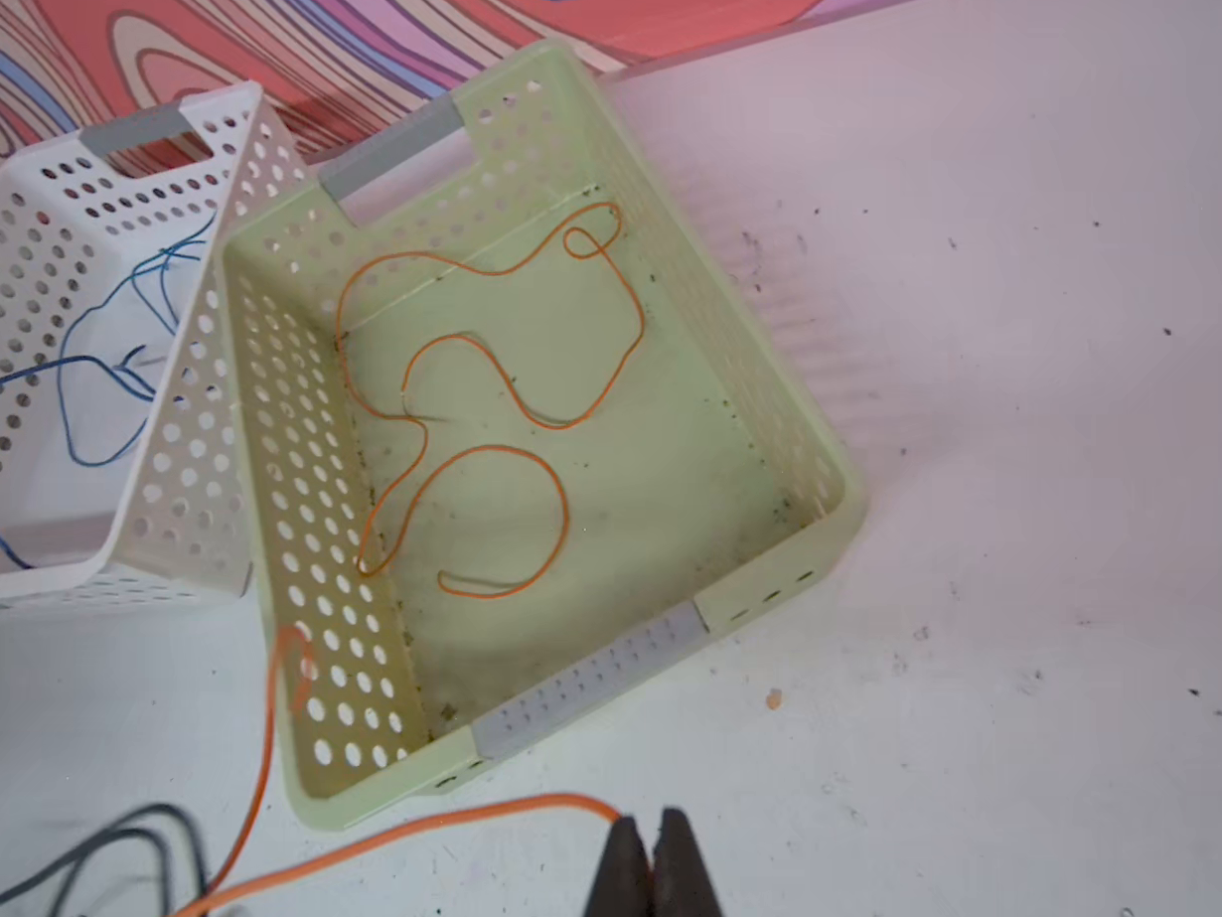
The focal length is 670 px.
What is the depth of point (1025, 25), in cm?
38.1
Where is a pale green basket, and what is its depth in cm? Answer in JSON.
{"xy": [713, 488], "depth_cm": 30.9}
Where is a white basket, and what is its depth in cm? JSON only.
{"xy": [131, 534], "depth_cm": 29.0}
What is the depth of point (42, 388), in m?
0.449
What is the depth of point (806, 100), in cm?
40.0
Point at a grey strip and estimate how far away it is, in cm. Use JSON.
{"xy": [621, 666], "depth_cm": 20.7}
